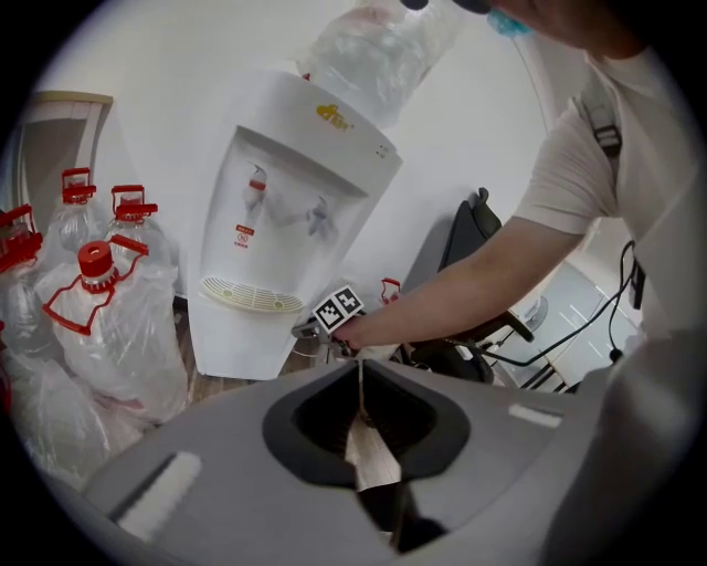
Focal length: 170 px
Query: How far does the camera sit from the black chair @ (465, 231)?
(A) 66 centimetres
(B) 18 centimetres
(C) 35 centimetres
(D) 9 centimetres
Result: (A)
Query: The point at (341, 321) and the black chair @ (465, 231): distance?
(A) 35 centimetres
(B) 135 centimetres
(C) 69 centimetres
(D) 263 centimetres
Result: (C)
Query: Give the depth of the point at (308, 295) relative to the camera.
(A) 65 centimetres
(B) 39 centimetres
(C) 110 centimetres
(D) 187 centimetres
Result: (B)
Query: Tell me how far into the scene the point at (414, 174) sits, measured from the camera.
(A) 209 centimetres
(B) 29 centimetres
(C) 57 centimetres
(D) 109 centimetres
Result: (C)
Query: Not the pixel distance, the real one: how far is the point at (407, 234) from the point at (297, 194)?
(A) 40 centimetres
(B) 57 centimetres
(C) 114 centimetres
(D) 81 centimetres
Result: (B)
